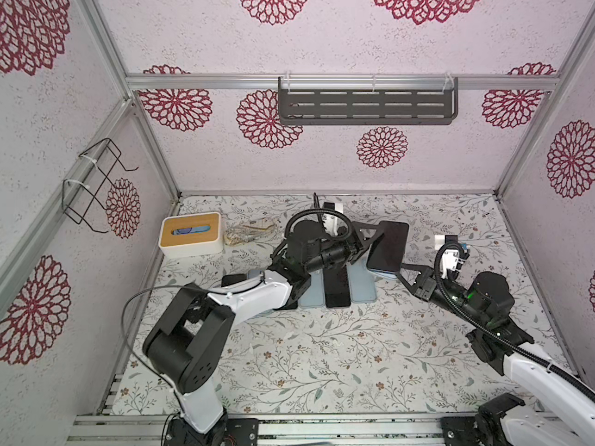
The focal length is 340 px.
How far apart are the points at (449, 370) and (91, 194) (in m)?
0.940
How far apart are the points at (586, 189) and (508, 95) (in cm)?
33.7
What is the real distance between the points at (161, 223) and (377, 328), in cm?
72.5
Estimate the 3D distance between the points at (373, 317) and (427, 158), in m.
0.581
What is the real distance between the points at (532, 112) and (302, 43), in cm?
71.5
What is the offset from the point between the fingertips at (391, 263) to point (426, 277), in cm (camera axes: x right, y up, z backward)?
5.8, -2.2, 5.1
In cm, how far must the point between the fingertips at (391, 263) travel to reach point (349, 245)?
10.2
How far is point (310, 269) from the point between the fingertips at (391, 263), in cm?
17.4
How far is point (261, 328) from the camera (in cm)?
92.5
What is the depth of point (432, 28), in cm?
85.3
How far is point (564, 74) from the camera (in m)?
0.922
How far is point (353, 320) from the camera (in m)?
0.936
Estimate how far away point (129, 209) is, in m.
1.003
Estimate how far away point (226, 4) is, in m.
0.808
